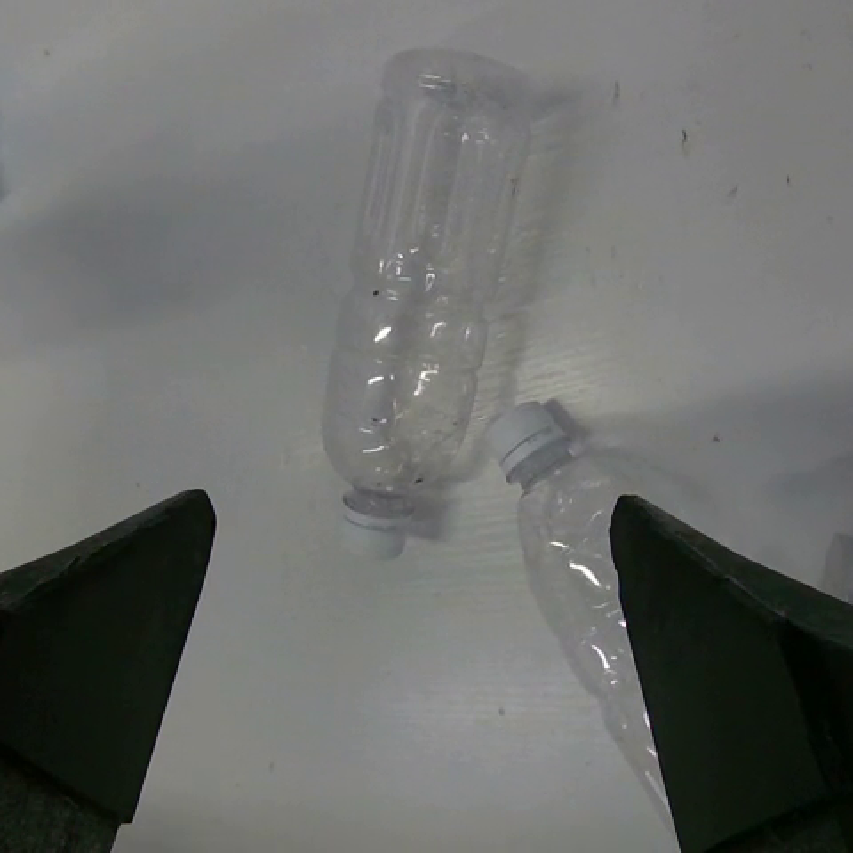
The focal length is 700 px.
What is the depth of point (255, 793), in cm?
39.3
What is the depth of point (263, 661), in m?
0.38
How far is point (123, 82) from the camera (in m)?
0.39
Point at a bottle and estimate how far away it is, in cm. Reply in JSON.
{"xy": [452, 114], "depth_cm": 31.1}
